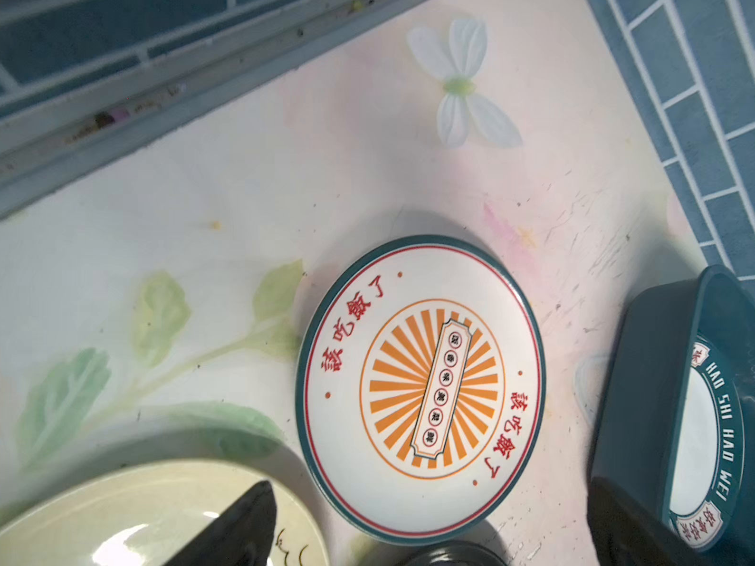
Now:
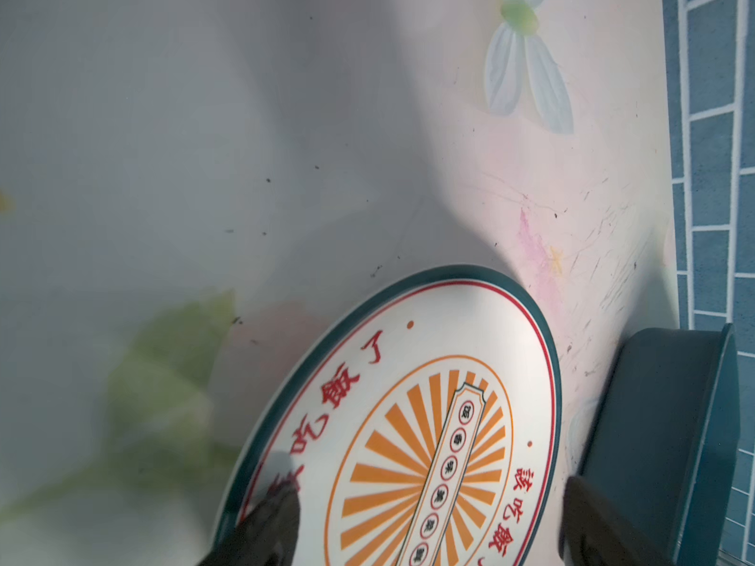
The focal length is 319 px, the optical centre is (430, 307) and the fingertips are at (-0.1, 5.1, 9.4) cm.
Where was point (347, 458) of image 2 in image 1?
[369, 354]
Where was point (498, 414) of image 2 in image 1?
[486, 347]
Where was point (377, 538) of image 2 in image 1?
[396, 413]
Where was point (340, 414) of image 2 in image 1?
[361, 324]
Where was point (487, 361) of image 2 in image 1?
[468, 306]
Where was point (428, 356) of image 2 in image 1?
[418, 297]
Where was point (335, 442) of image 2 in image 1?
[360, 341]
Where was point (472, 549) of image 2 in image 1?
[478, 448]
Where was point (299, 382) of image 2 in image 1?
[330, 298]
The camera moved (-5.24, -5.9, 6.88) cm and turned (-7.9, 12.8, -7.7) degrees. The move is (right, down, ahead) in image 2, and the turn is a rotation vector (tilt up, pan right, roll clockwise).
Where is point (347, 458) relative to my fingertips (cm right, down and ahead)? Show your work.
In image 1: (369, 354)
Lens distortion: small
Without the rotation = (369, 354) rotated by (7.9, -12.8, 7.7) degrees = (288, 297)
Parallax in y = 297 - 458 = -161 px
Pixels from centre = 297 - 307 = -10 px
Depth = (focal length * move down - pixels from centre * move ahead) / parallax = (319 * (-5.9) - (-10) * 6.88) / (-161) = (-1882.1 - (-68.8)) / (-161) = -1813.3 / (-161) = 11.3 cm
Right of the camera ≈ -2.9 cm
Down from the camera ≈ 4.9 cm
From the fingertips = (right, down, depth) - fingertips = (-2.9, 4.9, 11.3) - (-0.1, 5.1, 9.4) = (-2.8, -0.2, 1.9) cm
Between the fingers? no
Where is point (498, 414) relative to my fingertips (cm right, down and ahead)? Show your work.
In image 1: (486, 347)
Lens distortion: small
Without the rotation = (486, 347) rotated by (7.9, -12.8, 7.7) degrees = (411, 305)
Parallax in y = 305 - 414 = -109 px
Pixels from centre = 305 - 307 = -2 px
Depth = (focal length * move down - pixels from centre * move ahead) / parallax = (319 * (-5.9) - (-2) * 6.88) / (-109) = (-1882.1 - (-13.76)) / (-109) = -1868.34 / (-109) = 17.1 cm
Right of the camera ≈ 3.7 cm
Down from the camera ≈ 5.4 cm
From the fingertips = (right, down, depth) - fingertips = (3.7, 5.4, 17.1) - (-0.1, 5.1, 9.4) = (3.8, 0.3, 7.7) cm
Between the fingers? no
